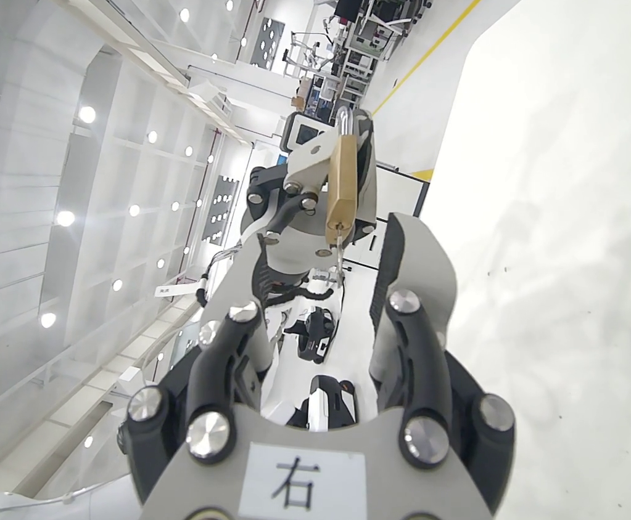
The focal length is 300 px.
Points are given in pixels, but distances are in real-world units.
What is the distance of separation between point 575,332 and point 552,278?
46mm

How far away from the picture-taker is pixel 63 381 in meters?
4.02

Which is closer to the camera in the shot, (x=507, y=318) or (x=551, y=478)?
(x=551, y=478)

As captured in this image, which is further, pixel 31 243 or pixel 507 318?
pixel 31 243

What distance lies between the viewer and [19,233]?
9.223 feet

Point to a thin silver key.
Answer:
(339,250)

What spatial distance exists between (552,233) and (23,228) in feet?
13.67

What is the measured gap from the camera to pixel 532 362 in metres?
0.24

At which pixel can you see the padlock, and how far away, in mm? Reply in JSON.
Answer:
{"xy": [343, 184], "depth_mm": 122}

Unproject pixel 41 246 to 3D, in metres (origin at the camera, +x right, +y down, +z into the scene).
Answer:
(-3.099, -0.134, 3.117)

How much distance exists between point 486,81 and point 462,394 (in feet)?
1.52

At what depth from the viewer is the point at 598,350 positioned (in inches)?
7.48

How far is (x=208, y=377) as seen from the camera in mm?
71

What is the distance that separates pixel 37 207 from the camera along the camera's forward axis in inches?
114.49

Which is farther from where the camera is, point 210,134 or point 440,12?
point 210,134

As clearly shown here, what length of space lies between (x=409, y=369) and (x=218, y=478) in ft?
0.15

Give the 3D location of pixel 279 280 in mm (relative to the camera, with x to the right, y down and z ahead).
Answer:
(-26, 15, 237)

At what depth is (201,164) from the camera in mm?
6007

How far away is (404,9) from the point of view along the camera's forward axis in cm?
373.9
